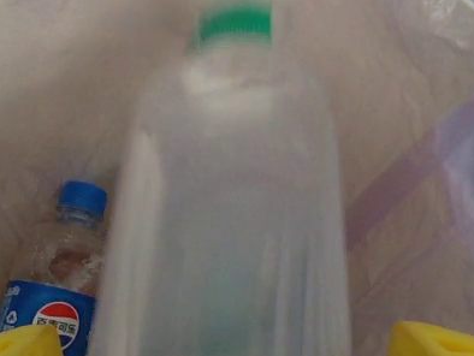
If I poke the bin at [3, 18] on its left side, will it slide toward the centre of the photo?
yes
Which vertical rule-of-thirds line is the bin at [3, 18] nearer to: left or right?
left
